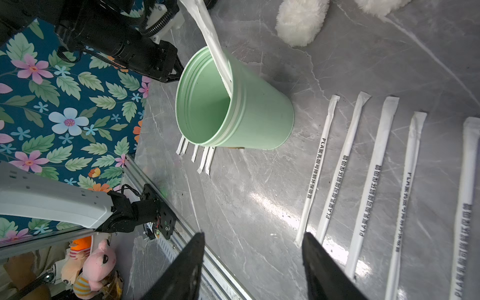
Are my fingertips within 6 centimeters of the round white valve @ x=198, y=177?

I don't see the round white valve anywhere in the frame.

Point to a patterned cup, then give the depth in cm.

I don't see any patterned cup in this image.

